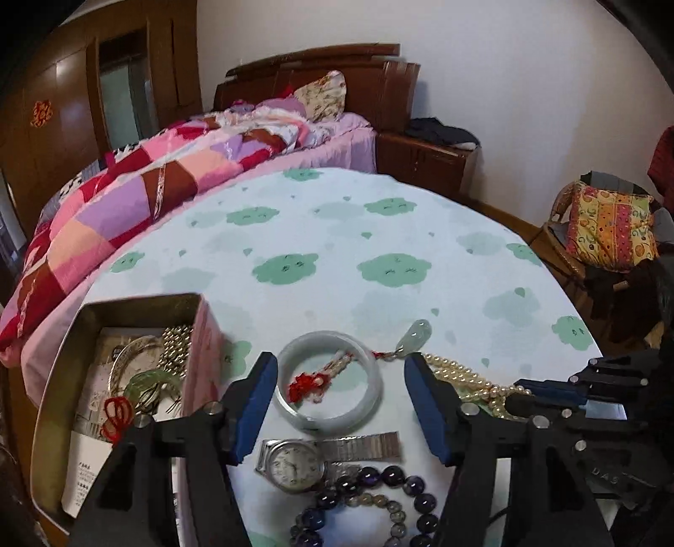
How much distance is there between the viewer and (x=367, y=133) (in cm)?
126.9

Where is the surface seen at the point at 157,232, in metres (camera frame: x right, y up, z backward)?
(-0.268, 0.084, -0.305)

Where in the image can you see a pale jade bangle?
(291, 354)

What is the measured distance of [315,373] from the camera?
0.177m

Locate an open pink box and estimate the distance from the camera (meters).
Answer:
[202, 337], 0.154 meters

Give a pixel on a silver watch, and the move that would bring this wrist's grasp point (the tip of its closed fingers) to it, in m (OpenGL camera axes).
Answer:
[295,463], offset (-0.025, -0.065, 0.007)

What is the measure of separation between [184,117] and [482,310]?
11.856 feet

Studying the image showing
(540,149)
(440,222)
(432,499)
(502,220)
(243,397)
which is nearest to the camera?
(243,397)

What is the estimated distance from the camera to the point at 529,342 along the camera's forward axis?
181 mm

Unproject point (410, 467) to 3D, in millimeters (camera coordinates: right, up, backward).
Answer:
(43, -109, -128)

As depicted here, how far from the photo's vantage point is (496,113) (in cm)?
107.4

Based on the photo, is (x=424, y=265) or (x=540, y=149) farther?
(x=540, y=149)

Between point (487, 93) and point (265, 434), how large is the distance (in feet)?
5.908

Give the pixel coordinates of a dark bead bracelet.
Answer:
(379, 480)

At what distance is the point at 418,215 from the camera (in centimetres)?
31.5

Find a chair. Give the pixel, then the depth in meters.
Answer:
(560,242), 0.651 meters

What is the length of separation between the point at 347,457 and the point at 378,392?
0.049 metres

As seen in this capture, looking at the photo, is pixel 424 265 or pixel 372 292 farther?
pixel 424 265

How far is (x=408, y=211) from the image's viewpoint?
0.323 metres

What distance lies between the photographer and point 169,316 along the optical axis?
184 mm

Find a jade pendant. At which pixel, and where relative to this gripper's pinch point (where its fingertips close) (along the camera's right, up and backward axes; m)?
[415, 335], offset (0.061, -0.001, -0.069)

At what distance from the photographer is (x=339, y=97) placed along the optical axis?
1.261 metres

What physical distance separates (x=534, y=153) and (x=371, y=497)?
1.796 meters
